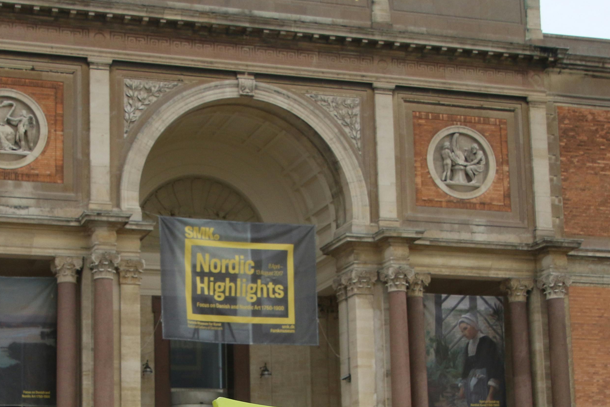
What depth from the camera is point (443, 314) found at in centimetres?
2816

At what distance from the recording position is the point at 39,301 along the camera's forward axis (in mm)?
25253

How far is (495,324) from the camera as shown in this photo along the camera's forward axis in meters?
28.8

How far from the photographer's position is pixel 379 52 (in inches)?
1131

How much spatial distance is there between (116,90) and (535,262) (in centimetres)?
1024

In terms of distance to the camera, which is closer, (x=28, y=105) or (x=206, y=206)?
(x=28, y=105)

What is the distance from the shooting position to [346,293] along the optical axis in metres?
27.9

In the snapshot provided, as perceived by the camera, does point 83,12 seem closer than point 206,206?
Yes

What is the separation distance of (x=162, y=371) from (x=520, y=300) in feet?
29.2

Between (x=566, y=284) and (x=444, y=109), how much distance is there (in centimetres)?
484

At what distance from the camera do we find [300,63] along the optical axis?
28153mm

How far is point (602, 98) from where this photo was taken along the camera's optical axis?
30.7 m

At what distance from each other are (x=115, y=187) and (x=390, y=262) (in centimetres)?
620

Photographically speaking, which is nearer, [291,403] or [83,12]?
[83,12]

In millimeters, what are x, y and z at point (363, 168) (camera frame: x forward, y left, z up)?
(28053, -1299, 771)

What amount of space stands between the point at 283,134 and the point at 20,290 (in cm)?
742

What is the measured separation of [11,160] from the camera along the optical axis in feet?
83.9

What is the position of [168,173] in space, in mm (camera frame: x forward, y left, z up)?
(31735, 3476, 772)

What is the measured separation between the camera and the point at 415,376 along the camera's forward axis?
27.4 m

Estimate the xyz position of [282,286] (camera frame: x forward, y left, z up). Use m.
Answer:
(26.63, 0.48, -1.77)

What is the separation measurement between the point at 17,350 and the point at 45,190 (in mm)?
3371
